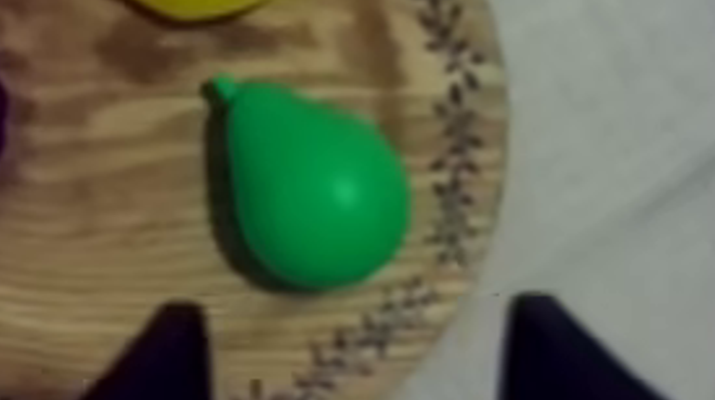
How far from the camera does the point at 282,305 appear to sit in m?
0.415

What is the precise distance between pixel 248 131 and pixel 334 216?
4.8 cm

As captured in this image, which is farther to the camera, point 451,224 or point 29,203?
point 451,224

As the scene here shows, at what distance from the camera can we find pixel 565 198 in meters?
0.466

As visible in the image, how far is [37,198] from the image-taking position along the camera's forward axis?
0.393 meters

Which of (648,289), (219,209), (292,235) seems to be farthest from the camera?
(648,289)

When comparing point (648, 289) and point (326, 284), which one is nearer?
point (326, 284)

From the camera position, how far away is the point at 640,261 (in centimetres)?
47.3

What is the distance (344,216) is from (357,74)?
94 mm

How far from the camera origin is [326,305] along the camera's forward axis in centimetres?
41.6

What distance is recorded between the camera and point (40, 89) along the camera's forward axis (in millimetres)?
400

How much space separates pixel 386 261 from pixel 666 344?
0.169m

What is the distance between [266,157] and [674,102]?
0.233 meters

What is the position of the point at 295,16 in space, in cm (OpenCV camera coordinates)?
(-2.7, -8.1, 43.9)

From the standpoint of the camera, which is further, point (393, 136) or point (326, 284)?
point (393, 136)

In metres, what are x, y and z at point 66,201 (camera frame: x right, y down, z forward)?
(-0.117, 0.001, 0.396)

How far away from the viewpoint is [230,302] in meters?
0.409

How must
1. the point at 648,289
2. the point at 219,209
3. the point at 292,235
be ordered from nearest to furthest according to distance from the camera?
1. the point at 292,235
2. the point at 219,209
3. the point at 648,289

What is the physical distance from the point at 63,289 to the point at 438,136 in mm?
173

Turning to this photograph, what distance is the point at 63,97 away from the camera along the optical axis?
402 mm

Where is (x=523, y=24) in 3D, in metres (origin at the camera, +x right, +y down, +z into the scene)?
(0.080, -0.084, 0.476)

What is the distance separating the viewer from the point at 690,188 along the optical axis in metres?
0.491

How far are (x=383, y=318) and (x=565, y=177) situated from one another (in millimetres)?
116
